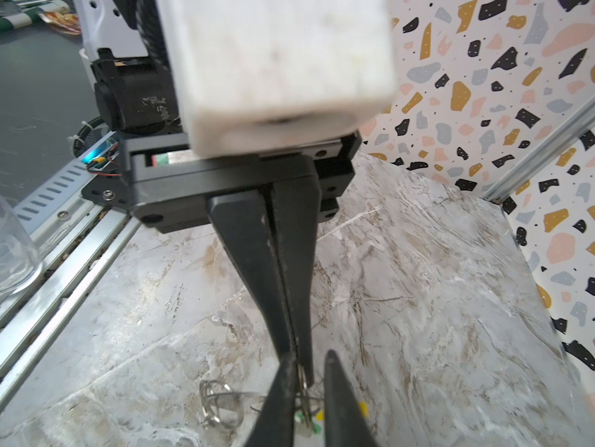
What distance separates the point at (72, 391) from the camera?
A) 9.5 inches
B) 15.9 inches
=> A
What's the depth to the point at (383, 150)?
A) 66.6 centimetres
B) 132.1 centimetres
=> A
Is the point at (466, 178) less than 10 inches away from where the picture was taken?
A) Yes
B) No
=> B
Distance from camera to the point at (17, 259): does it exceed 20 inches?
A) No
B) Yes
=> A
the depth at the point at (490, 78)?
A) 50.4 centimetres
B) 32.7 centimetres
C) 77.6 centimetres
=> A
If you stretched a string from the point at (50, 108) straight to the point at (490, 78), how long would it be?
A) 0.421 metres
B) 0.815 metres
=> B
